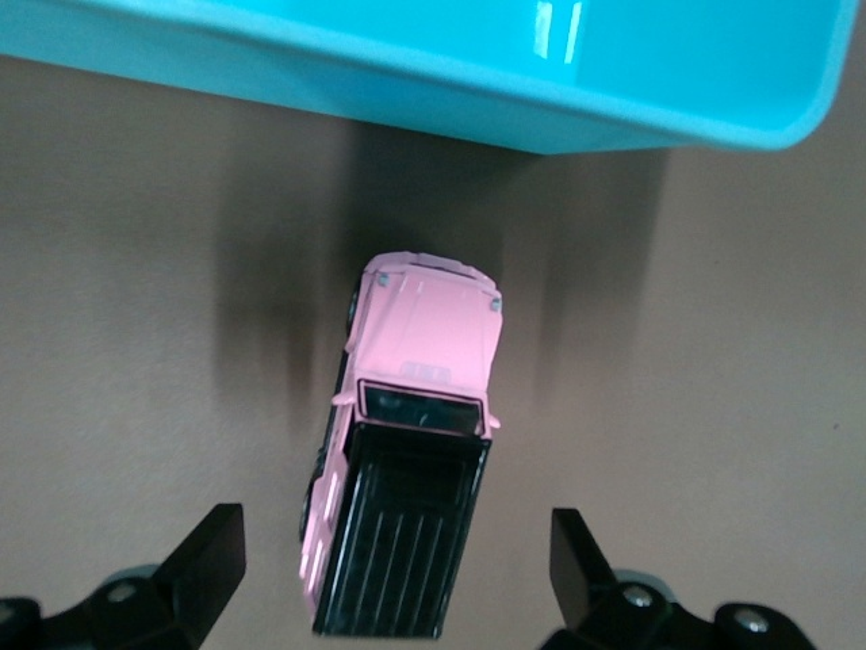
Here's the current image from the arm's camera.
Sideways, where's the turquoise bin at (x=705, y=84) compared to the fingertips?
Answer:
It comes to 8.5 cm right.
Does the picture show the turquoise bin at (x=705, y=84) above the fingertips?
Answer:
Yes.
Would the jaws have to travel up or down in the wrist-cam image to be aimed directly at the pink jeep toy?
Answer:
Up, in the image.
